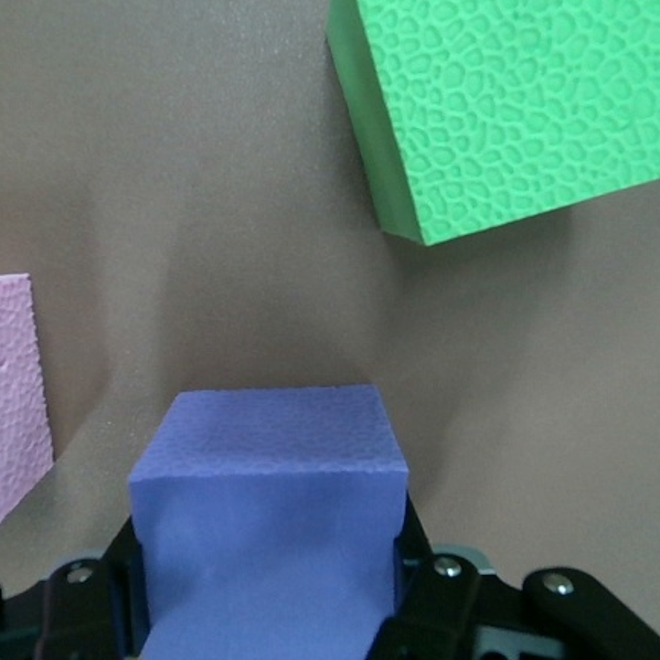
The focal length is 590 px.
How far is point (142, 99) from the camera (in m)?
0.167
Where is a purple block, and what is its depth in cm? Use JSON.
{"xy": [267, 493], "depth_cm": 12.3}
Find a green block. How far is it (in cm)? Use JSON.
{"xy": [520, 69], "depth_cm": 11.0}
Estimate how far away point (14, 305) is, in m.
0.163
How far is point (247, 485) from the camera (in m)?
0.122
